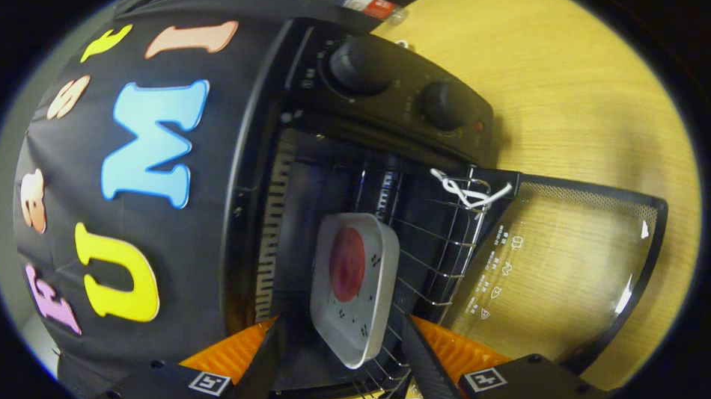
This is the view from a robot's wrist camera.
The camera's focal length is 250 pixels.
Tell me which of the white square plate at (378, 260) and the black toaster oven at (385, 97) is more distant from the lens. The white square plate, I'd say.
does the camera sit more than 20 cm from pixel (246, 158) Nope.
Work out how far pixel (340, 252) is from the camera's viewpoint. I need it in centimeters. It's roughly 23.9 cm from the lens.
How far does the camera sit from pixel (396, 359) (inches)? Around 6.6 in.
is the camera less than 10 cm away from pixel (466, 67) Nope.
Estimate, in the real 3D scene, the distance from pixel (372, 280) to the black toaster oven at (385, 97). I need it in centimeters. They're about 14.8 cm apart.
